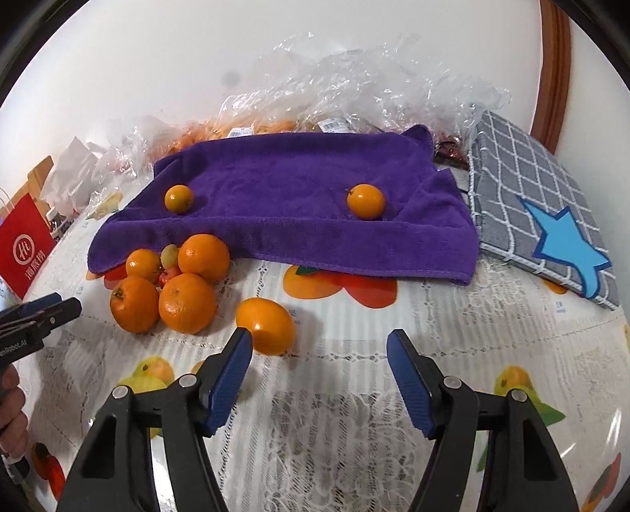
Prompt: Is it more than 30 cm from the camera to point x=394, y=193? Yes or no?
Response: No.

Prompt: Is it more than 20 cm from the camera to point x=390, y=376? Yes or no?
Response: No.

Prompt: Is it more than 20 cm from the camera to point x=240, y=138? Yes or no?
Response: Yes.

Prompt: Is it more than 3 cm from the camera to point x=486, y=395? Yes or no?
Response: Yes.

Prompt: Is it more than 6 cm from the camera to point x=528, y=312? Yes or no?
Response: Yes.

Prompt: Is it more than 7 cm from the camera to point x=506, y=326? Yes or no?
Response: Yes.

